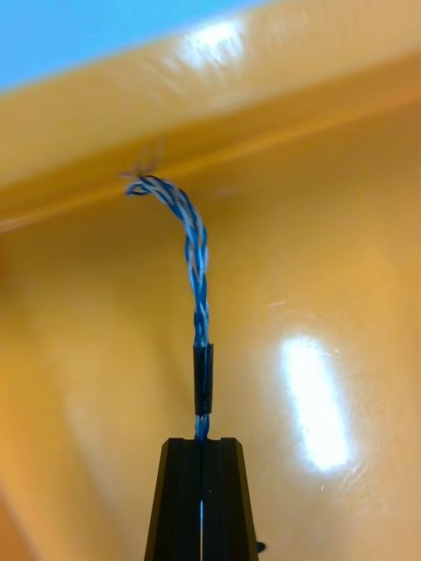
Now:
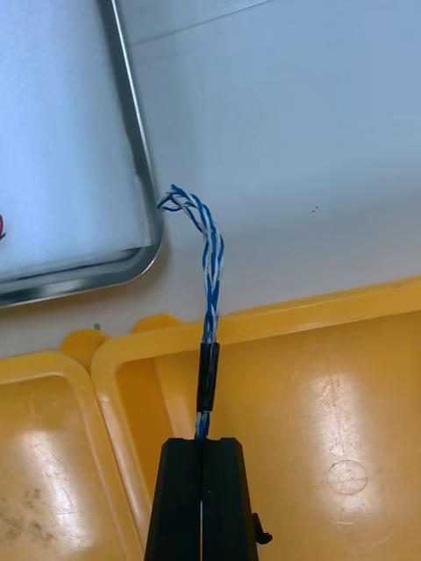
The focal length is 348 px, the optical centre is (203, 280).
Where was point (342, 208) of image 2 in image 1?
out of view
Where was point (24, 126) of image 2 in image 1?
out of view
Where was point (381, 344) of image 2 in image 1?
[331, 244]
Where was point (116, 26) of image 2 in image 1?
out of view
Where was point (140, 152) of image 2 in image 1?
out of view
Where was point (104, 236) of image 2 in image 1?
out of view
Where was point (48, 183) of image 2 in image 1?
out of view
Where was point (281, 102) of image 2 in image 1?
out of view
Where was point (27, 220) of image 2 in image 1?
out of view
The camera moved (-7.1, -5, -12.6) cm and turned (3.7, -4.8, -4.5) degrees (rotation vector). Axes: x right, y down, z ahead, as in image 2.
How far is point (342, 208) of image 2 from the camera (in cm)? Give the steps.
Match in image 1: out of view, so can't triangulate
Depth ≈ 24.8 cm
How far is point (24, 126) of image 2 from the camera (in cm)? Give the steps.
Match in image 1: out of view, so can't triangulate
Depth ≈ 25.2 cm
